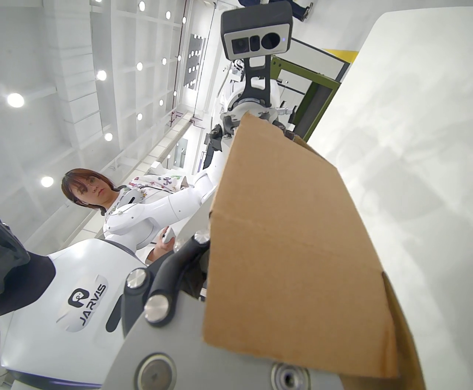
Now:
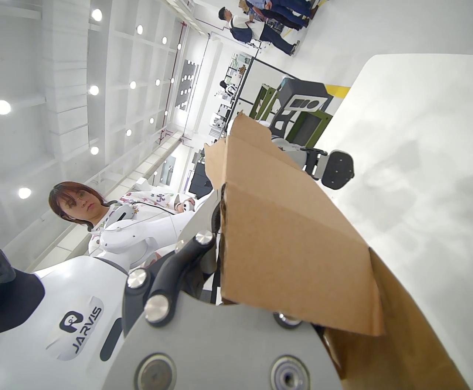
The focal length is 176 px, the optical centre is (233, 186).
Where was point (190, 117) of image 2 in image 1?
[200, 97]
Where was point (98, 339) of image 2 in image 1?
[104, 312]
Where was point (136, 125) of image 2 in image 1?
[146, 108]
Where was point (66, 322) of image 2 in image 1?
[74, 298]
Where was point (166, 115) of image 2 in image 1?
[175, 95]
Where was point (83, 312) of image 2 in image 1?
[89, 289]
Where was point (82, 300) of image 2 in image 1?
[88, 278]
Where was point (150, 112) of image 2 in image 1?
[159, 94]
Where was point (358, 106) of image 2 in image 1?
[365, 74]
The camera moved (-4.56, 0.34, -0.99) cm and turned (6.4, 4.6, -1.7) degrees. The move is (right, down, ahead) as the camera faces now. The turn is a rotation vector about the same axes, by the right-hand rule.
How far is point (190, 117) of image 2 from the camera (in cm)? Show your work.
In image 1: (200, 97)
Lens distortion: small
Without the rotation = (200, 97) rotated by (-6.4, -4.6, 1.7) degrees = (189, 118)
Shift in x = 189 - 190 = -1 px, too small to triangulate
Depth by eye ≈ 642.3 cm
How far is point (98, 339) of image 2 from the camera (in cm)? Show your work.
In image 1: (104, 312)
Lens distortion: too large to triangulate
Depth by eye ≈ 26.9 cm
